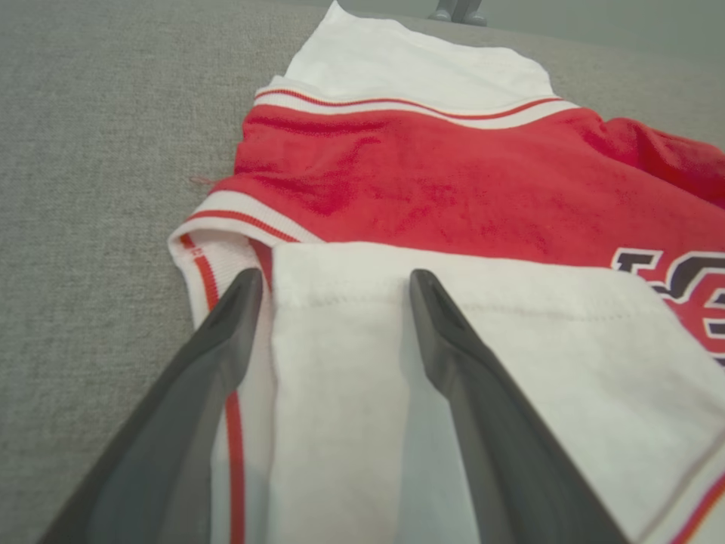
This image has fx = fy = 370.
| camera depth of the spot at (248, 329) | 8.9 cm |
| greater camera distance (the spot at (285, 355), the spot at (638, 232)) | the spot at (638, 232) |
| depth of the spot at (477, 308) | 11.3 cm |
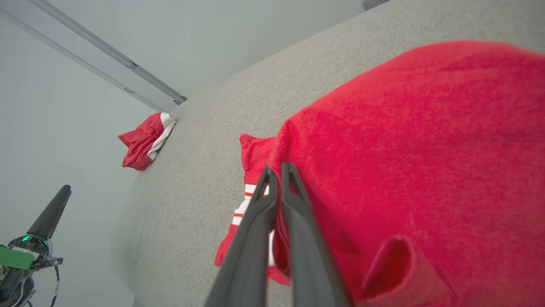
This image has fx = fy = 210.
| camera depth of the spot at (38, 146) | 69.8 cm |
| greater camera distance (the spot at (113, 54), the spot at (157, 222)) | the spot at (113, 54) |
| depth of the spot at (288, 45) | 71.6 cm |
